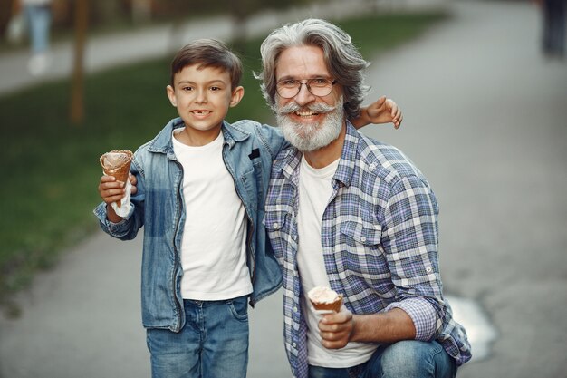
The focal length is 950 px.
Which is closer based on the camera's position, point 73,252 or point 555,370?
point 555,370

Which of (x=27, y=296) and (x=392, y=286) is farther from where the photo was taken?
(x=27, y=296)

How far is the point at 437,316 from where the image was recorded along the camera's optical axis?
11.5 ft

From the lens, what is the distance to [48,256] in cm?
706

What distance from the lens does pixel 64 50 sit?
19.5 metres

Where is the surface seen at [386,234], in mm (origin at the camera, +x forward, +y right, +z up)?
(3580, 386, -170)

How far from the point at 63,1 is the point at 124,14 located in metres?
2.61

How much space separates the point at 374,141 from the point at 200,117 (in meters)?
0.70

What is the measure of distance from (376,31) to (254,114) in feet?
35.8

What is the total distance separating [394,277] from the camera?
3.61 m

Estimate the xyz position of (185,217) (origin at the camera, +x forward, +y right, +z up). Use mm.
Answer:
(3703, -382, -109)

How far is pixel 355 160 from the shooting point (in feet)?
12.2

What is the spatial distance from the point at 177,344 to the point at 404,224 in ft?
3.29

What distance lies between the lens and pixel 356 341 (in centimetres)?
337

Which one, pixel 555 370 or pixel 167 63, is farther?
pixel 167 63

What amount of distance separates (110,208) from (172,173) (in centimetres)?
33

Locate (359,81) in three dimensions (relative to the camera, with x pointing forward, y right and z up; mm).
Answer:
(3840, 305, 434)

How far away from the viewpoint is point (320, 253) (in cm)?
374

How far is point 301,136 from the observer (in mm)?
3721

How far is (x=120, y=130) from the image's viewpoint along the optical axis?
453 inches

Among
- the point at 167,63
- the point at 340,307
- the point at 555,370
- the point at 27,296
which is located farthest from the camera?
the point at 167,63

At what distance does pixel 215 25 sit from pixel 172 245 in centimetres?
2075

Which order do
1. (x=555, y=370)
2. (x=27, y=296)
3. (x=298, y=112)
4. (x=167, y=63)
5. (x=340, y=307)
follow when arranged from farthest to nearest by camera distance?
(x=167, y=63)
(x=27, y=296)
(x=555, y=370)
(x=298, y=112)
(x=340, y=307)
